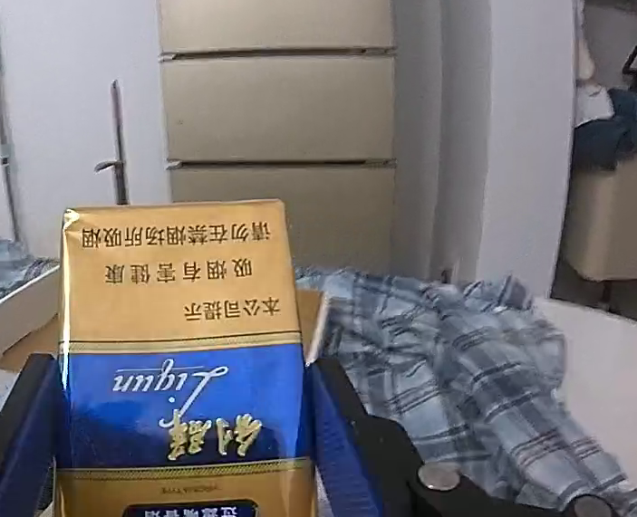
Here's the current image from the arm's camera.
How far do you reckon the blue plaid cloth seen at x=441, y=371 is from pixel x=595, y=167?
Around 121.4 cm.

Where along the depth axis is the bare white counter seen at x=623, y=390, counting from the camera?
Around 38.7 cm.

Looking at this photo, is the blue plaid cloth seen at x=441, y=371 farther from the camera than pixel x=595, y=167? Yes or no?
No.

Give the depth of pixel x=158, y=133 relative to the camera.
Around 168.2 cm.

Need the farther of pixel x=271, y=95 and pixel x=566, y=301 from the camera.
Pixel x=566, y=301.

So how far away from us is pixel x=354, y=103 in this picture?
Around 119.8 cm.

